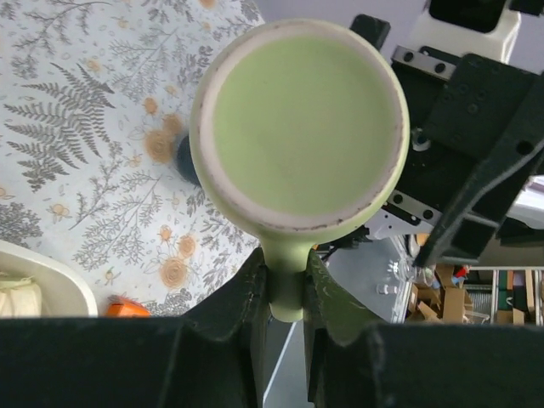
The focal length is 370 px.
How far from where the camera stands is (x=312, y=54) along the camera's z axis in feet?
0.321

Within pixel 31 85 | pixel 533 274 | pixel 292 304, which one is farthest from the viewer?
pixel 533 274

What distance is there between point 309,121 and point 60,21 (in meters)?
0.452

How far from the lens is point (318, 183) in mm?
97

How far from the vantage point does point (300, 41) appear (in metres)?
0.098

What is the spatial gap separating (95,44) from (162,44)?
0.327 feet

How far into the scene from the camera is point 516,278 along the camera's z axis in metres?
3.689

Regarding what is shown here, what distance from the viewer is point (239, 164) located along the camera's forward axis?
99 mm

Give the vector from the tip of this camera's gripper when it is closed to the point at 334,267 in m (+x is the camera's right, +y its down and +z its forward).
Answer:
(0.134, 0.120, 0.656)

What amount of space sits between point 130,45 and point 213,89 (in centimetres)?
45.9

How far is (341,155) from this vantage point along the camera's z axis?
96mm

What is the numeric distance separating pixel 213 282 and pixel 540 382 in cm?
54.1

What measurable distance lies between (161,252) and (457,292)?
3471mm

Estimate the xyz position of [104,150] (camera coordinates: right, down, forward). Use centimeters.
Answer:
(-20.0, -6.5, 44.7)

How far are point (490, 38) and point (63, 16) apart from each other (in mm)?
444

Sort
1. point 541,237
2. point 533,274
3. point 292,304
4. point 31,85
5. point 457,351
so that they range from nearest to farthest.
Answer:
1. point 457,351
2. point 292,304
3. point 31,85
4. point 541,237
5. point 533,274

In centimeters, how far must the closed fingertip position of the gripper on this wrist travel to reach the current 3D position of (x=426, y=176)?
12.2

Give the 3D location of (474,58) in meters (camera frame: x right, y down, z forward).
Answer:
(0.110, -0.079, 0.192)

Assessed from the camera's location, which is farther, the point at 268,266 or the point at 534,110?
the point at 534,110

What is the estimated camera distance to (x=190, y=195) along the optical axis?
1.759 ft

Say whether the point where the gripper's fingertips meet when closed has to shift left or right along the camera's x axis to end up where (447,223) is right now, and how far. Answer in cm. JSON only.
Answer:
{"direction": "right", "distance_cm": 6.9}

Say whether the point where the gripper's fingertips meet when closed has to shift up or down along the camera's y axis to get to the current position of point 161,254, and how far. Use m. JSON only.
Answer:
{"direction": "down", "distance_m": 0.047}

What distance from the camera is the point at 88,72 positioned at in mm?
443

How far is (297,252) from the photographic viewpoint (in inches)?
4.30

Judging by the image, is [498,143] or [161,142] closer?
[498,143]

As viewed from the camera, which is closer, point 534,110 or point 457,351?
point 457,351

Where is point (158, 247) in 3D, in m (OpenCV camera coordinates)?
(-0.149, 0.058, 0.487)
